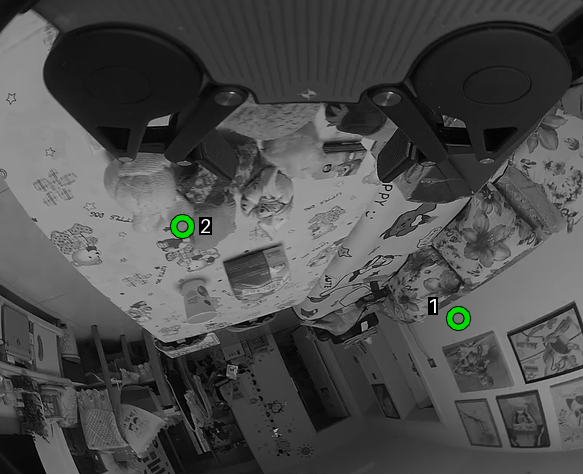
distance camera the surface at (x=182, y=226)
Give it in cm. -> Approx. 25.2 cm
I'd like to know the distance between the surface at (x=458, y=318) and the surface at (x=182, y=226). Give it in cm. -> Approx. 179.7 cm
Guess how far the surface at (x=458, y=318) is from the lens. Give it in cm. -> Approx. 154.9 cm
